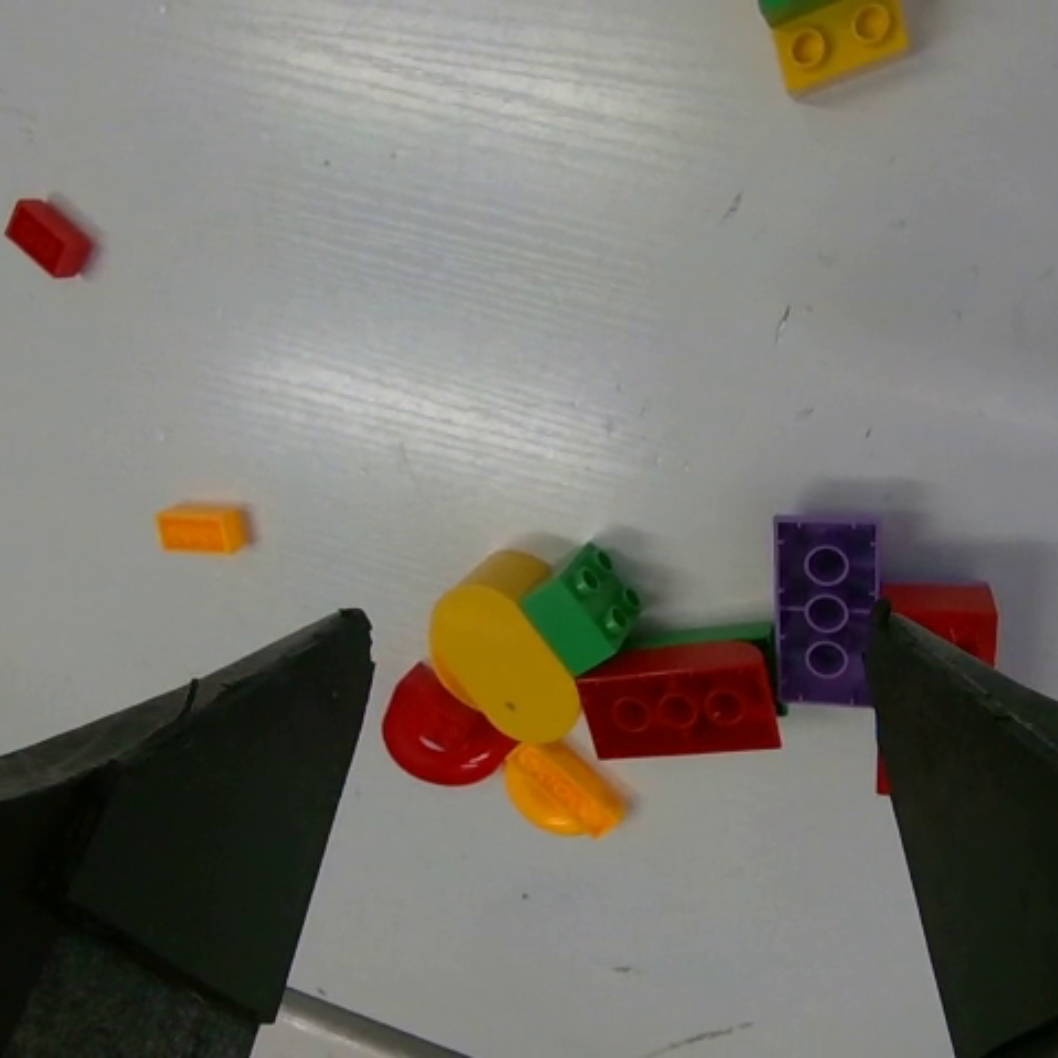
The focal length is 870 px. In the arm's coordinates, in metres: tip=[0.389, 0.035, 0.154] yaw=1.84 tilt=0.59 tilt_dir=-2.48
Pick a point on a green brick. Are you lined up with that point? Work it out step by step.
Green brick: at (580, 611)
Where the gripper would land: (743, 441)
Offset right in the image ≈ -0.045 m
Offset up in the image ≈ -0.052 m
Image right, in the arm's axes = (cos(yaw), sin(yaw)) = (cos(1.84), sin(1.84)) = (-0.266, 0.964)
Image up, in the arm's axes = (-sin(yaw), cos(yaw)) = (-0.964, -0.266)
Move = offset right × image right + offset up × image up = -0.045 × (-0.266, 0.964) + (-0.052) × (-0.964, -0.266) = (0.062, -0.030) m
Target = tip + move = (0.389, 0.035) + (0.062, -0.030) = (0.451, 0.005) m
Length of the move = √(0.062² + (-0.030)²) = 0.069 m
Lined up (within 0.02 m)? 0.069 ≥ 0.02, so no
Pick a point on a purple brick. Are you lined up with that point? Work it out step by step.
Purple brick: at (827, 556)
Where the gripper would land: (743, 441)
Offset right in the image ≈ 0.030 m
Offset up in the image ≈ -0.030 m
Image right, in the arm's axes = (cos(yaw), sin(yaw)) = (cos(1.84), sin(1.84)) = (-0.266, 0.964)
Image up, in the arm's axes = (-sin(yaw), cos(yaw)) = (-0.964, -0.266)
Move = offset right × image right + offset up × image up = 0.030 × (-0.266, 0.964) + (-0.030) × (-0.964, -0.266) = (0.021, 0.037) m
Target = tip + move = (0.389, 0.035) + (0.021, 0.037) = (0.410, 0.072) m
Length of the move = √(0.021² + 0.037²) = 0.043 m
Lined up (within 0.02 m)? 0.043 ≥ 0.02, so no
